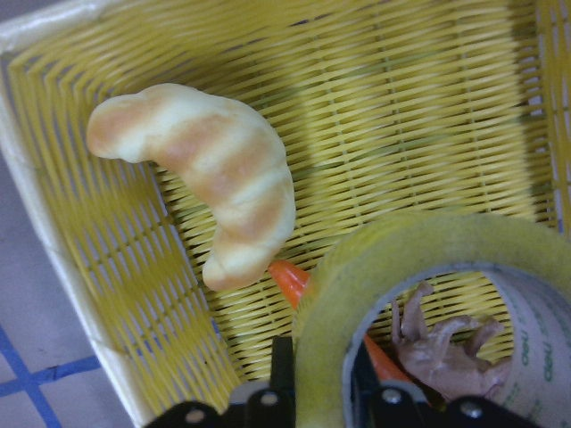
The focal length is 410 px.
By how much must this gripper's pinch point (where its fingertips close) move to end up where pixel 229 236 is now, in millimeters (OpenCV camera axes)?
(-41, -47, 47)

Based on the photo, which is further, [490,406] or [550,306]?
[550,306]

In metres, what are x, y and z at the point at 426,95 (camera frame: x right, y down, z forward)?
(0.074, -0.063, 0.219)

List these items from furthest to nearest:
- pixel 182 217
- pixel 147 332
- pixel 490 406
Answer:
1. pixel 182 217
2. pixel 147 332
3. pixel 490 406

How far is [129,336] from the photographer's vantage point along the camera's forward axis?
0.20 m

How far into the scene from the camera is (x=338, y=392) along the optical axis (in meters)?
0.12

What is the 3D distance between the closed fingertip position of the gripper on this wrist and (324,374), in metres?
0.04

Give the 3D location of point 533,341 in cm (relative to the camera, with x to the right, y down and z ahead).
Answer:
(9.6, 4.9, 16.1)

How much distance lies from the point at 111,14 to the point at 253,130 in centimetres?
7.1

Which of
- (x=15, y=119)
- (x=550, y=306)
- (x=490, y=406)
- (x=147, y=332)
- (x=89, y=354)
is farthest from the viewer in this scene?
(x=89, y=354)

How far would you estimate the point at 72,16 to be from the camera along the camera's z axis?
156mm

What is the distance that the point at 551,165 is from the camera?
0.23m

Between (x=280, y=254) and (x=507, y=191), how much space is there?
0.439ft

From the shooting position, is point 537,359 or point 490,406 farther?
point 537,359

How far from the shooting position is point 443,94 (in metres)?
0.22

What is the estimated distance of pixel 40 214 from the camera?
174 mm

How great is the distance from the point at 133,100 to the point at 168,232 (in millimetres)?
77

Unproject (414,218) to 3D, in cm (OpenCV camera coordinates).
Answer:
(3.9, 0.1, 12.8)

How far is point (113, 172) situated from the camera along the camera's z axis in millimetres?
206

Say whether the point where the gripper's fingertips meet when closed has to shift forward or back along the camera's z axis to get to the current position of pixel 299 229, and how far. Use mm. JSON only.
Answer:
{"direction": "forward", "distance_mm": 77}

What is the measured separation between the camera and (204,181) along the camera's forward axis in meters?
0.19

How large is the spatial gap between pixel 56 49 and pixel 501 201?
235mm

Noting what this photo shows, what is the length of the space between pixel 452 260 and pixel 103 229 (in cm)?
15.6

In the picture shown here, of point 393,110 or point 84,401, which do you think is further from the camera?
point 84,401

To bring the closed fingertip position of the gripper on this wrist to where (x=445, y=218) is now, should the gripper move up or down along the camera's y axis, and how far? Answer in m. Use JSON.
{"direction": "up", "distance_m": 0.057}

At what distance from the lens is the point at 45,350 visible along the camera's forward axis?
0.867 ft

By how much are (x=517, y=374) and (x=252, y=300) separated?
0.14 metres
